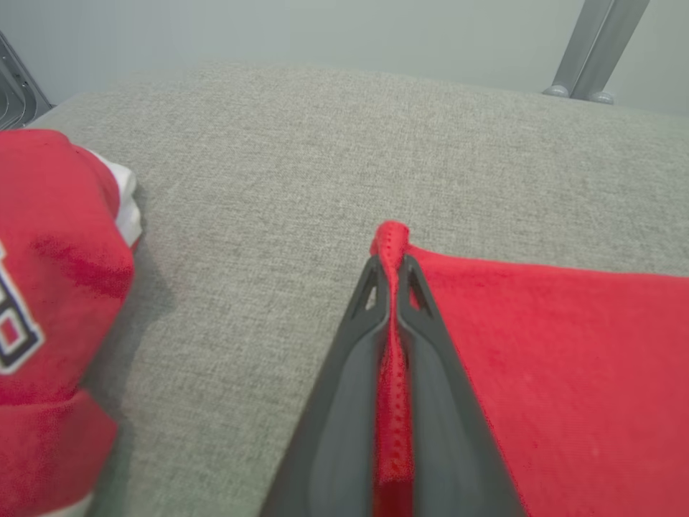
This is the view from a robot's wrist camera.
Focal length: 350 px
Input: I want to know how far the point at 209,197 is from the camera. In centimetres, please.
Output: 15.4
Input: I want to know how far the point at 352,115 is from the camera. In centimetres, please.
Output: 19.0
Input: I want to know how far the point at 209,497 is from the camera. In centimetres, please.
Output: 8.9
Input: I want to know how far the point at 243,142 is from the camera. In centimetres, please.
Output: 17.8
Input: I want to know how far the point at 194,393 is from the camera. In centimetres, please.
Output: 10.5
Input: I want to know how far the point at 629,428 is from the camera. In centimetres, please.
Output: 8.2
